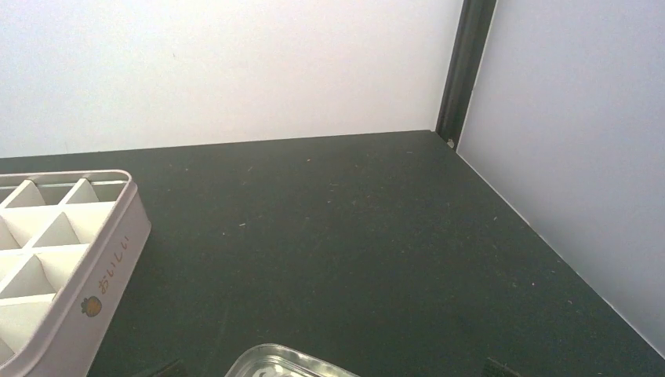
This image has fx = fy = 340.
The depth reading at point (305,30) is 16.6 in.
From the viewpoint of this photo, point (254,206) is 13.7 in away.
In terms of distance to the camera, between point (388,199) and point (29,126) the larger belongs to point (29,126).
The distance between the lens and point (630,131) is 10.6 in.
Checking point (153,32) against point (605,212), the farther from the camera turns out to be point (153,32).
